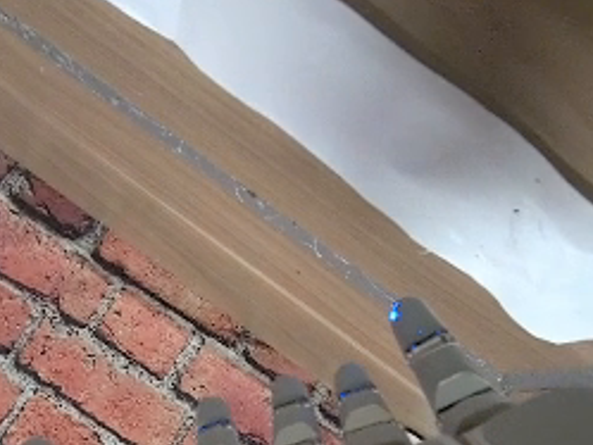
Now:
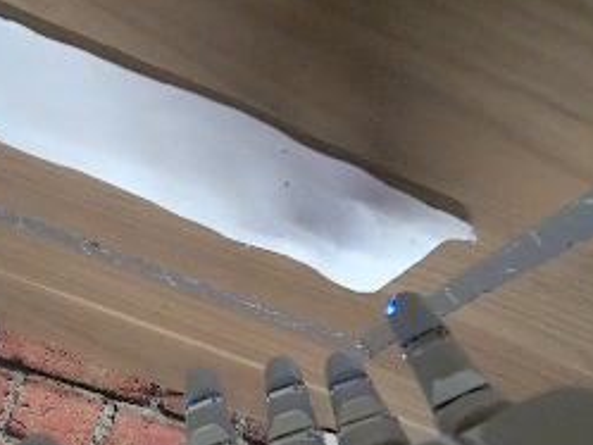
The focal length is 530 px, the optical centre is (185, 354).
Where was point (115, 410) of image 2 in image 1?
[202, 343]
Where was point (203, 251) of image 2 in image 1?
[371, 238]
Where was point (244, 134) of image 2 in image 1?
[493, 147]
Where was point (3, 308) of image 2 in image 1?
[119, 212]
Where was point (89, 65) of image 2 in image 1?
[342, 22]
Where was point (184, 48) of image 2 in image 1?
[473, 38]
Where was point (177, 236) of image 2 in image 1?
[348, 216]
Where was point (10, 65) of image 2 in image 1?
out of view
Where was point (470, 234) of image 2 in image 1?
out of view
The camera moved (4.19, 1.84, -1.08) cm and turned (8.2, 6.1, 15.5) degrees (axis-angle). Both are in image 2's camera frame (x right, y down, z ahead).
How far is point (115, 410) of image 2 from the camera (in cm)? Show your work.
In image 1: (202, 343)
Lens distortion: small
With the camera's turn undone = (202, 343) rotated by (-8.2, -6.1, -15.5) degrees = (153, 422)
Parallax in x = 153 - 115 = 38 px
Pixels from centre = 153 - 185 = -32 px
Depth = (focal length * move right - pixels from centre * move ahead) / parallax = (530 * 4.19 - (-32) * (-1.08)) / 38 = (2220.7 - 34.56) / 38 = 2186.14 / 38 = 57.5 cm
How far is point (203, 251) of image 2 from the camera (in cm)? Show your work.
In image 1: (371, 238)
Lens distortion: small, but non-square pixels can throw off triangulation
Depth ≈ 28.8 cm
